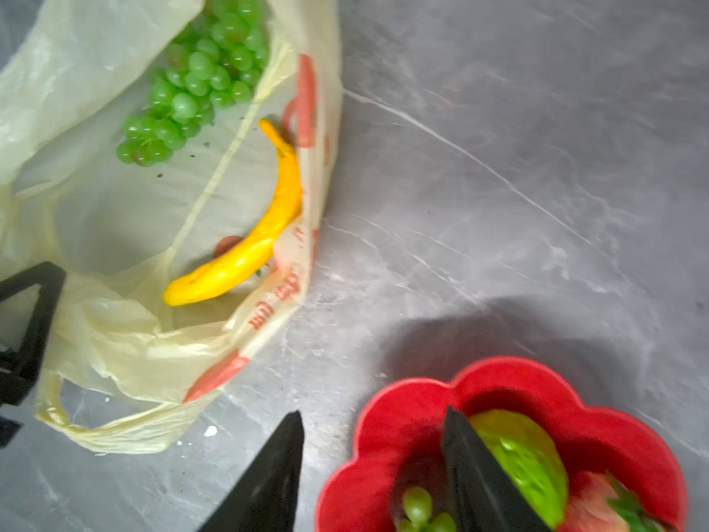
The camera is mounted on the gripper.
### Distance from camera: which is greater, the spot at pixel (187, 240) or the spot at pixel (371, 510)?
the spot at pixel (187, 240)

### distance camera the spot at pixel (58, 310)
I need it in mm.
241 mm

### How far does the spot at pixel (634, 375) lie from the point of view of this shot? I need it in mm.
227 mm

